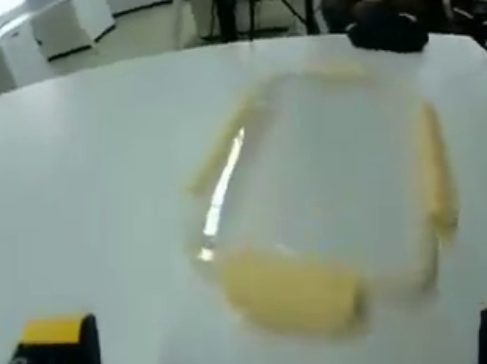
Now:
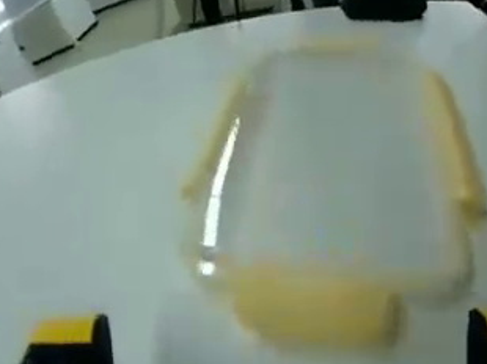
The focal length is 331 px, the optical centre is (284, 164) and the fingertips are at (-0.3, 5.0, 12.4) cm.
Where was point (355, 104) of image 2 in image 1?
[349, 125]
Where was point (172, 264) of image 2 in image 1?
[174, 252]
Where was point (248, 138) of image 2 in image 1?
[253, 148]
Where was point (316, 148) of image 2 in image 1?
[311, 160]
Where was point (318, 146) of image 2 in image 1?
[312, 159]
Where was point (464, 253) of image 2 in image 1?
[431, 256]
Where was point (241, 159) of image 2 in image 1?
[244, 165]
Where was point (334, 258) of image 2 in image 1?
[316, 252]
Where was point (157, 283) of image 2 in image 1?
[157, 274]
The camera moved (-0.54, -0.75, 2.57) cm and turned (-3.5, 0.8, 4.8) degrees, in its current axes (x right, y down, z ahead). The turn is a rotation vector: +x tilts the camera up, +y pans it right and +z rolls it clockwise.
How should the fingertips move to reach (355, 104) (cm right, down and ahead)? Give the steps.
Match in image 1: (349, 125)
Lens distortion: small
With the camera's turn undone = (349, 125) rotated by (3.5, -0.8, -4.8) degrees = (340, 99)
Shift in x = 340 − 355 = -15 px
Pixels from centre = 340 − 284 = 56 px
Depth = (focal length × move right − pixels from centre × move ahead) ÷ shift = (331 × (-0.54) − 56 × 2.57) ÷ (-15) = (-178.74 − 143.92) ÷ (-15) = -322.66 ÷ (-15) = 21.5 cm
Right of the camera ≈ 4.8 cm
Down from the camera ≈ -4.0 cm
Offset = (right, down, depth) − fingertips = (4.8, -4.0, 21.5) − (-0.3, 5.0, 12.4) = (5.1, -9.0, 9.1) cm
Between the fingers? no
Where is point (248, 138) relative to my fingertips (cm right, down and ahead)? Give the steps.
Match in image 1: (253, 148)
Lens distortion: small
With the camera's turn undone = (253, 148) rotated by (3.5, -0.8, -4.8) degrees = (246, 131)
Shift in y = 131 − 138 = -7 px, too small to triangulate
Depth by eye ≈ 21.3 cm
Right of the camera = (x − centre x) × depth ÷ focal length = (248 − 284) × 21.3 ÷ 331 = -2.3 cm
Down from the camera = (y − centre y) × depth ÷ focal length = (138 − 164) × 21.3 ÷ 331 = -1.7 cm
Offset = (right, down, depth) − fingertips = (-2.3, -1.7, 21.3) − (-0.3, 5.0, 12.4) = (-2.0, -6.7, 8.9) cm
Between the fingers? no
